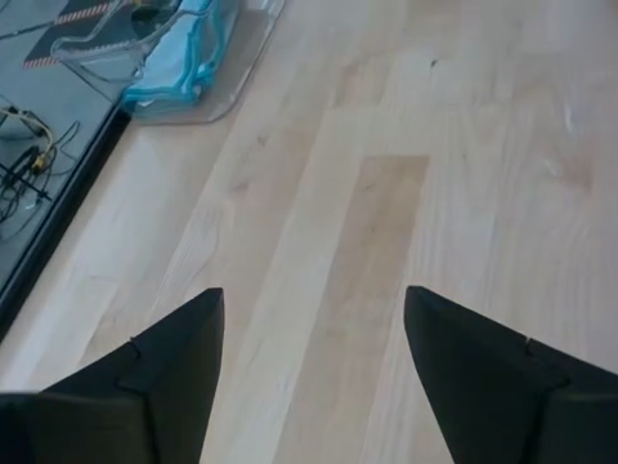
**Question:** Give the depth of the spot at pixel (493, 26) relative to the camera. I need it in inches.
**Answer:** It's about 13 in away.

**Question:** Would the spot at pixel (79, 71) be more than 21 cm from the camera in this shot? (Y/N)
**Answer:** Y

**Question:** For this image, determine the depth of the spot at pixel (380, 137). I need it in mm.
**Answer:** Depth: 321 mm.

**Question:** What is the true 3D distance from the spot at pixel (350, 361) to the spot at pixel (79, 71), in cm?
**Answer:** Roughly 36 cm.

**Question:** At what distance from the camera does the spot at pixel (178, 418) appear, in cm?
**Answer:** Maybe 7 cm.

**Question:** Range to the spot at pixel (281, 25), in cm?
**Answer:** Roughly 45 cm.

